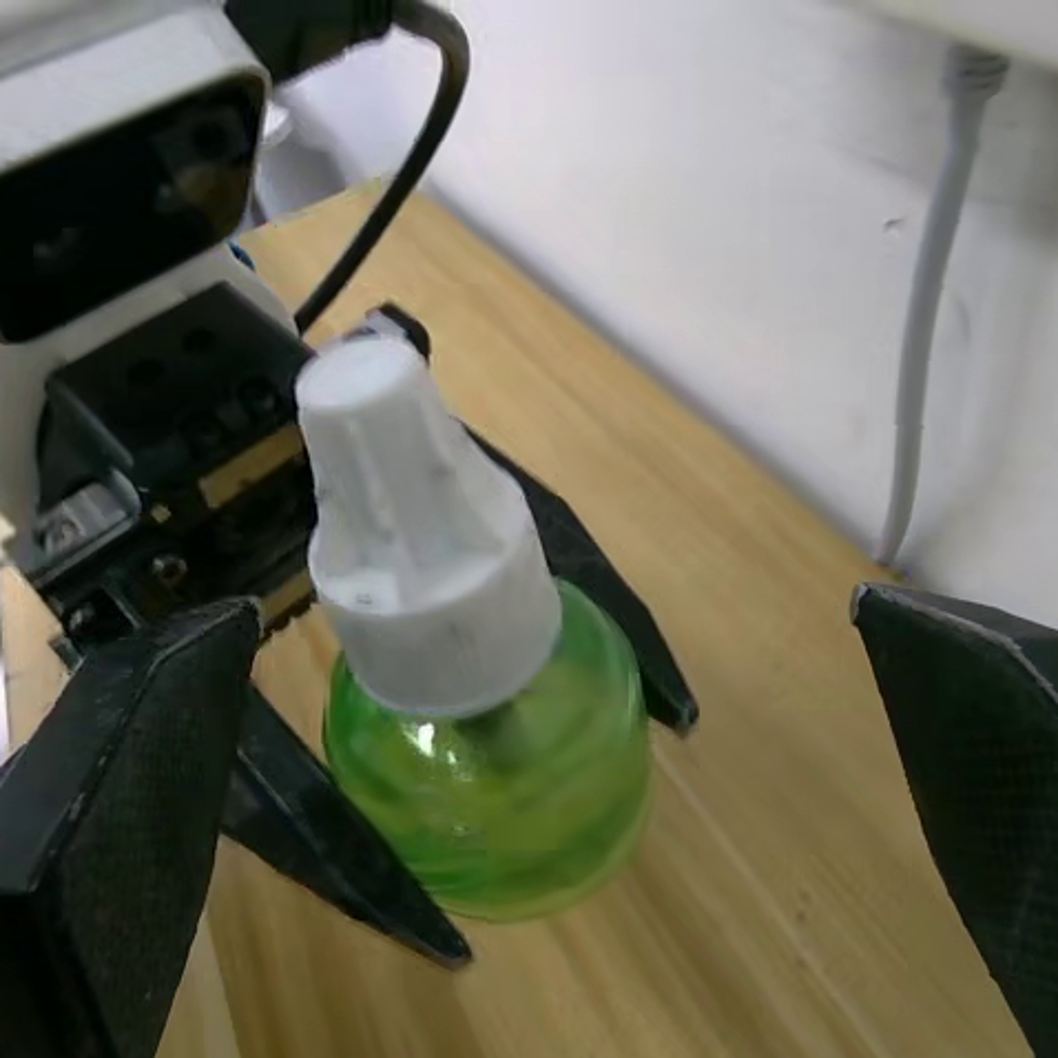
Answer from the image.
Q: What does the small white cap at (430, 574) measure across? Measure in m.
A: I'd say 0.024 metres.
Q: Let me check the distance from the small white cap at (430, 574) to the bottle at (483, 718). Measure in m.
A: Around 0.021 metres.
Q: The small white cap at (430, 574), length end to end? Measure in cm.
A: Maybe 4.3 centimetres.
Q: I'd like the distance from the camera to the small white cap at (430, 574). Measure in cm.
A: 8.9 centimetres or so.
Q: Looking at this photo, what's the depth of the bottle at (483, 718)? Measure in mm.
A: It's about 100 millimetres away.
